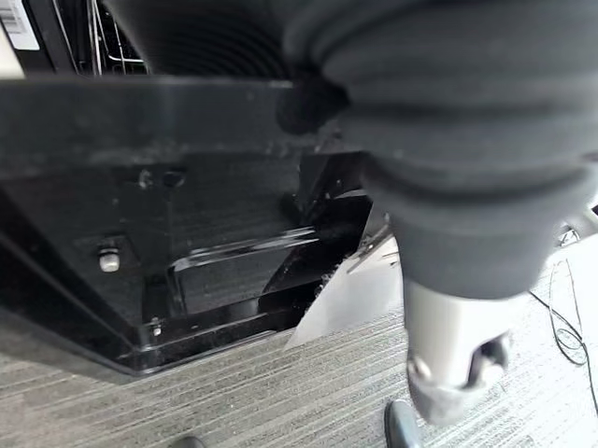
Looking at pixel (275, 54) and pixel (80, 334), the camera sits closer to pixel (275, 54).
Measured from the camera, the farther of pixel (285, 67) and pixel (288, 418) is pixel (288, 418).
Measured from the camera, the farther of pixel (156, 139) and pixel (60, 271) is pixel (60, 271).
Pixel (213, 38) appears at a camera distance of 6.6 centimetres.
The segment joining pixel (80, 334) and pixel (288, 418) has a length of 55.9 centimetres.
